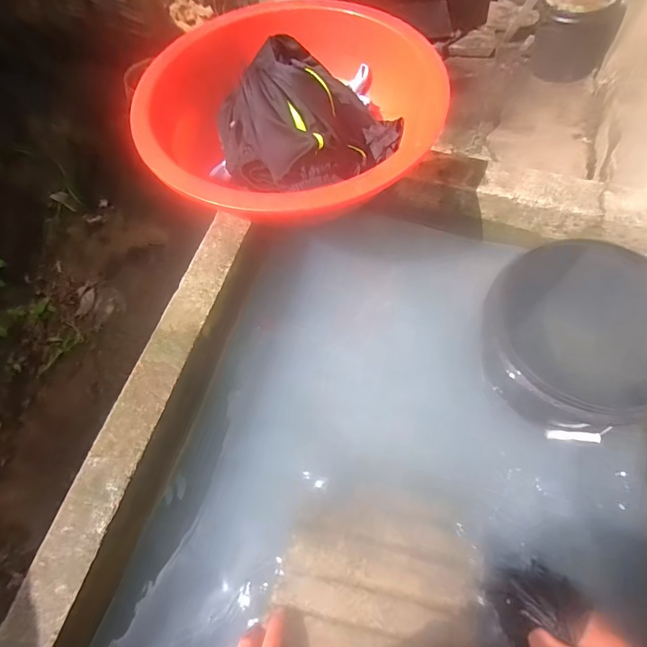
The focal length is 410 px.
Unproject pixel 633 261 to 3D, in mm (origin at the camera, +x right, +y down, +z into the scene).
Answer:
(435, -87, 569)

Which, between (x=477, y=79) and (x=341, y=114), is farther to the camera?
(x=477, y=79)

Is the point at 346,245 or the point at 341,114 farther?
the point at 346,245

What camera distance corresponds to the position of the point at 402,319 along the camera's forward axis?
692 mm

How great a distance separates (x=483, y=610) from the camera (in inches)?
19.30

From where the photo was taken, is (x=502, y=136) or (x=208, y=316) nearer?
(x=208, y=316)

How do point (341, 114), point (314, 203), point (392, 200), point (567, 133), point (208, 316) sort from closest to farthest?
point (314, 203) < point (208, 316) < point (341, 114) < point (392, 200) < point (567, 133)

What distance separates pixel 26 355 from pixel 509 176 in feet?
4.795

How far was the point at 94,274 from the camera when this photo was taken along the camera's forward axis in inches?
59.41

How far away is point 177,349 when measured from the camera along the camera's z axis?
1.850ft

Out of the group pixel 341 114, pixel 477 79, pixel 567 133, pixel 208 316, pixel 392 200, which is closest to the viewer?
pixel 208 316

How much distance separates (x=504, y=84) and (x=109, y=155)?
6.170ft

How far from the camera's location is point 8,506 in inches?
46.04

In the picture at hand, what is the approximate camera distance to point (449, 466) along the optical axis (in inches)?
23.20

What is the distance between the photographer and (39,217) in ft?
5.227

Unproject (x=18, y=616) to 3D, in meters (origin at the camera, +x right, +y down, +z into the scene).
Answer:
(-0.339, 0.325, 0.451)

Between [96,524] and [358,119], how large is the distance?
2.282ft

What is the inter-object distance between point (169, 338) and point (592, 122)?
1947mm

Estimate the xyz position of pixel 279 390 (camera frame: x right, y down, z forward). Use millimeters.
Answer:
(-70, 107, 646)

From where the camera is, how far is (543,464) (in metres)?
0.580

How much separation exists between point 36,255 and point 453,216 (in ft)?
5.032

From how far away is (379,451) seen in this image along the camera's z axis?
609 mm

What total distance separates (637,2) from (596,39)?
16.5cm
